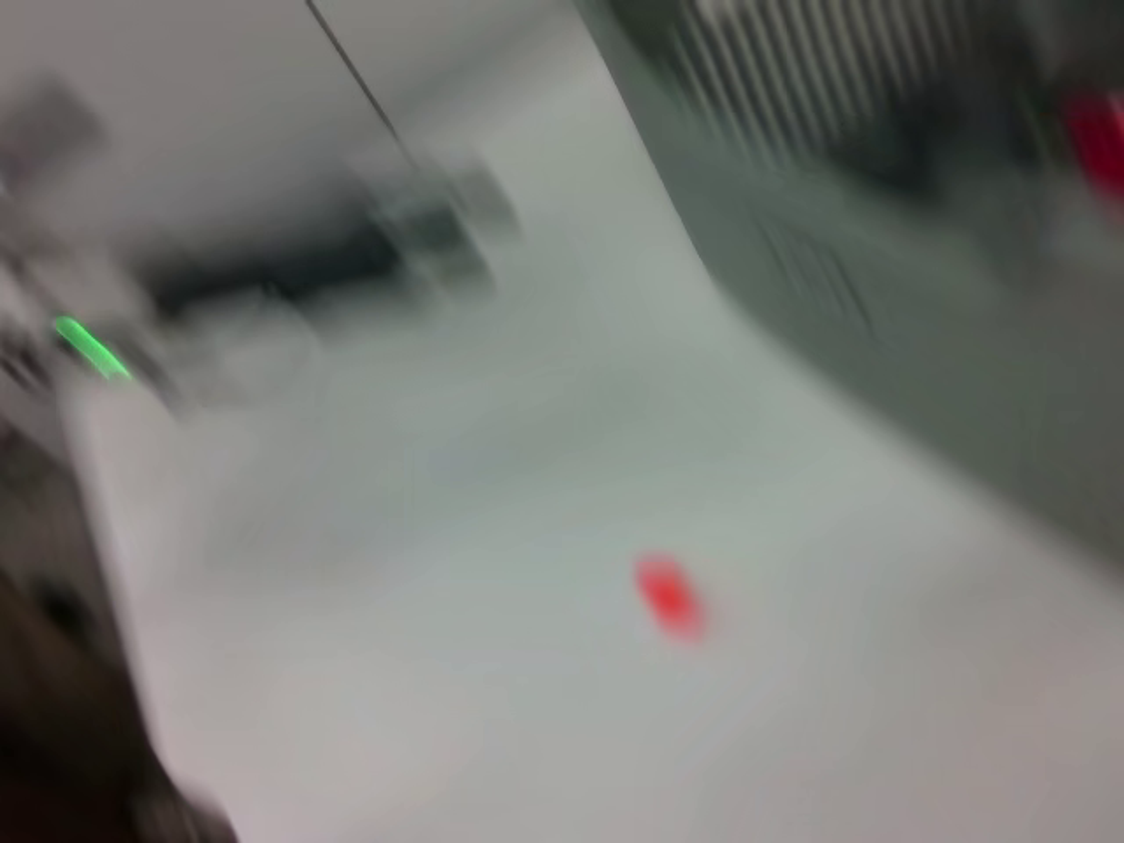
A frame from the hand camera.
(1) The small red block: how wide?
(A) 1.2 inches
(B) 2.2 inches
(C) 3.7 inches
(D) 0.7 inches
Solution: D
